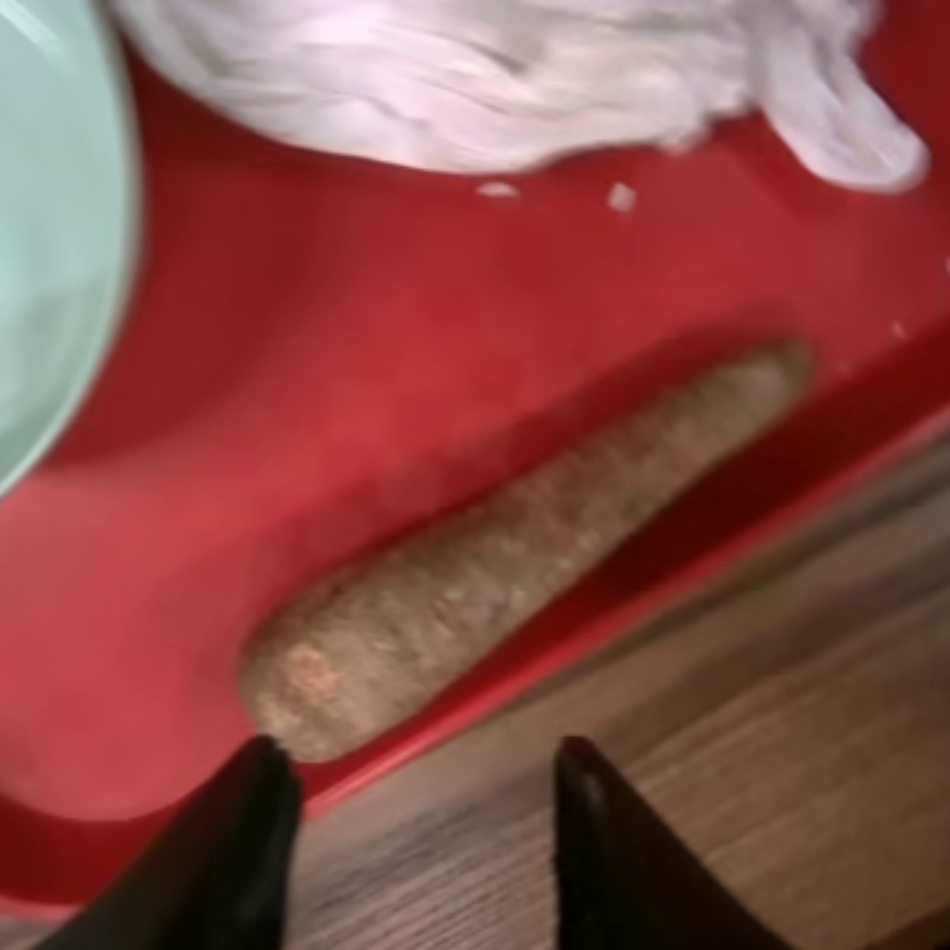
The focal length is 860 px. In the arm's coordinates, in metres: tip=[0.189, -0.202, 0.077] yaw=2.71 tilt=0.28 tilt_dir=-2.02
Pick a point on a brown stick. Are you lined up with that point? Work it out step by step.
Brown stick: at (381, 634)
Spot straight below the gripper: (418, 613)
Gap right in the picture ≈ -0.006 m
Gap up in the picture ≈ -0.004 m
Picture right, in the arm's axes = (cos(yaw), sin(yaw)) = (cos(2.71), sin(2.71)) = (-0.908, 0.418)
Picture up, in the arm's axes = (-sin(yaw), cos(yaw)) = (-0.418, -0.908)
Move = gap right × picture right + gap up × picture up = -0.006 × (-0.908, 0.418) + (-0.004) × (-0.418, -0.908) = (0.007, 0.001) m
Goal = tip + move = (0.189, -0.202) + (0.007, 0.001) = (0.196, -0.201) m
Length of the move = √(0.007² + 0.001²) = 0.007 m
Lined up (within 0.02 m)? 0.007 < 0.02, so yes
